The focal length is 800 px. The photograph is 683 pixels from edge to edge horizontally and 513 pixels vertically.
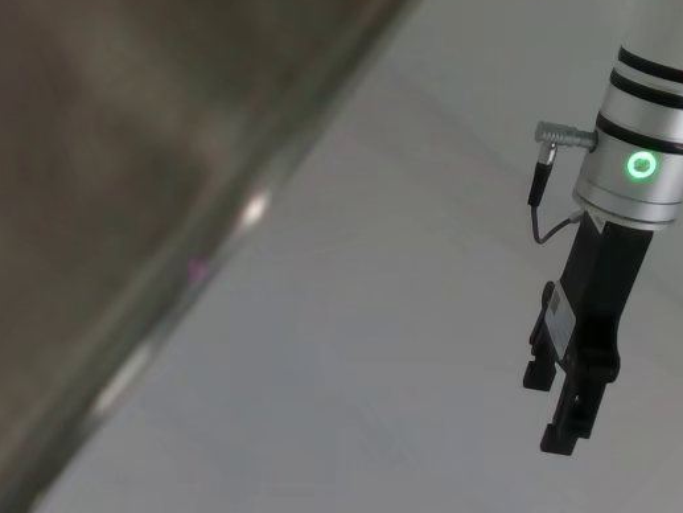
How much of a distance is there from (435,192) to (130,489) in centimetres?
27.3

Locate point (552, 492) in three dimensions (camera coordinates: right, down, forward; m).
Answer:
(0.134, 0.149, 0.501)

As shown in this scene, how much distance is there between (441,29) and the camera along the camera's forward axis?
20.19 inches

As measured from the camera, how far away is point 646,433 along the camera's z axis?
1.643 ft

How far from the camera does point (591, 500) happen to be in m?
0.50

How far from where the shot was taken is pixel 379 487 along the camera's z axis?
0.51 meters

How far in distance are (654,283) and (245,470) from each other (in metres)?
0.29

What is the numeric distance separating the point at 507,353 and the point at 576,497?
10.0 centimetres

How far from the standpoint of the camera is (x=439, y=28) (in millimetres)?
513

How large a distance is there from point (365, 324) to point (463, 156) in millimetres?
125

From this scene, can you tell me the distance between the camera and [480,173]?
1.683ft

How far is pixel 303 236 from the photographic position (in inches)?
20.42

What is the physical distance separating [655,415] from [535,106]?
0.21 meters

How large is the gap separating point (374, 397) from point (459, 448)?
63mm

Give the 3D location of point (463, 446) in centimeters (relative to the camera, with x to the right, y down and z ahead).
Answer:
(7.7, 12.1, 50.4)

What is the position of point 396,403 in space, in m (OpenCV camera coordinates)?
(0.035, 0.094, 0.508)

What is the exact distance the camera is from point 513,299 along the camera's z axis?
509mm

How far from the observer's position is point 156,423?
1.694 ft
